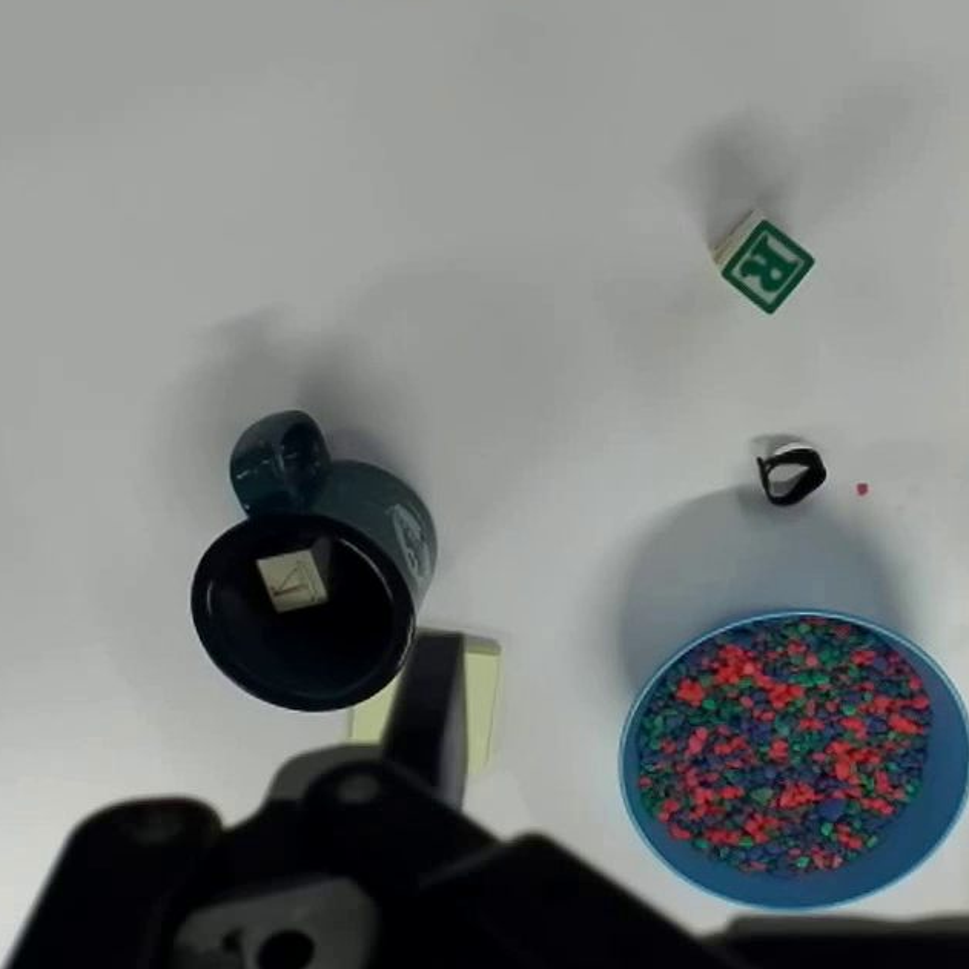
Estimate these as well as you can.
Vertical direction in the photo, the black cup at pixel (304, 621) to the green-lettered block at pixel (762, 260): up.
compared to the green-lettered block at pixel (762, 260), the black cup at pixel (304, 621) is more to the left in this shot.
